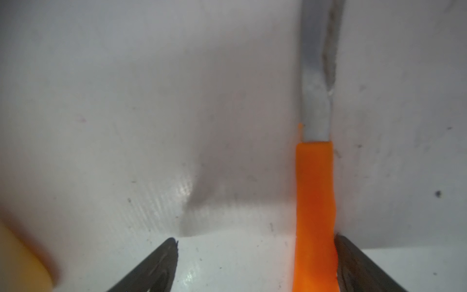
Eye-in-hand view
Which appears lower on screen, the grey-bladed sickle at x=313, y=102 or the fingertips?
In the picture, the fingertips appear lower than the grey-bladed sickle at x=313, y=102.
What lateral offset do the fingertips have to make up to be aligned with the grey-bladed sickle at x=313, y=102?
That's 0.025m right.
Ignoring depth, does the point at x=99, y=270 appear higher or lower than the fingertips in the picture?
The point at x=99, y=270 is lower in the picture.
